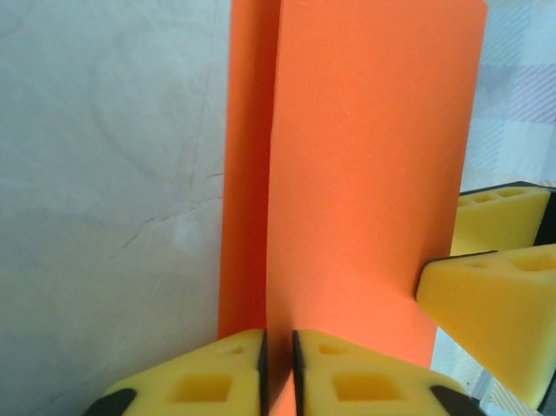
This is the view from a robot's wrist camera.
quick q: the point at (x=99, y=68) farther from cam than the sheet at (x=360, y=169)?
No
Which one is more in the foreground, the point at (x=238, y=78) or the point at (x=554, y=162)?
point at (x=238, y=78)
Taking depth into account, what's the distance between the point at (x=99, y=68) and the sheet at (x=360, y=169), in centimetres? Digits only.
7
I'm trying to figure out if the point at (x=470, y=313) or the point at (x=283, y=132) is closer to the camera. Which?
point at (x=283, y=132)
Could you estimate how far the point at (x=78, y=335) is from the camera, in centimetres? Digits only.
6
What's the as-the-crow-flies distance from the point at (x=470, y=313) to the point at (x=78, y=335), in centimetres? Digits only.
10
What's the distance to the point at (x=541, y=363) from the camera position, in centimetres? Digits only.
9
